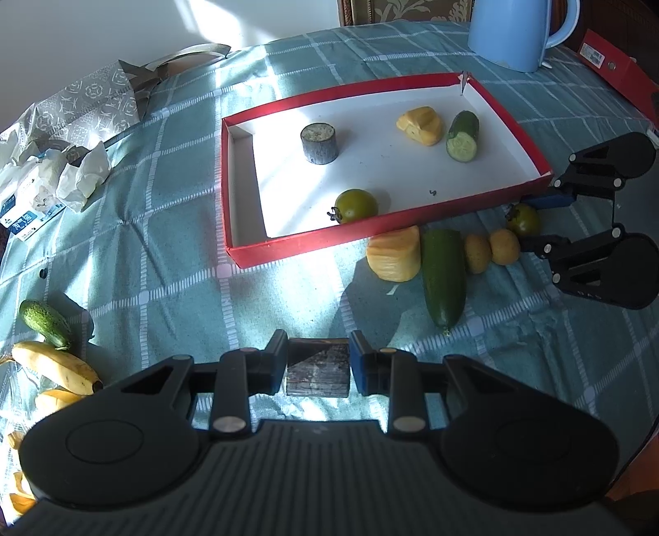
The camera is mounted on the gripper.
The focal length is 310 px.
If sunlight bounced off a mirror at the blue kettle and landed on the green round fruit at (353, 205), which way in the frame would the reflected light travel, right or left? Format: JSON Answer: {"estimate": "left"}
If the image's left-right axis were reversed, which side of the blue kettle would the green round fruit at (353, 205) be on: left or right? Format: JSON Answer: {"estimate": "right"}
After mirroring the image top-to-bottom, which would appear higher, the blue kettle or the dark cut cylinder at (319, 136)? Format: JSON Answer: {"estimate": "the dark cut cylinder"}
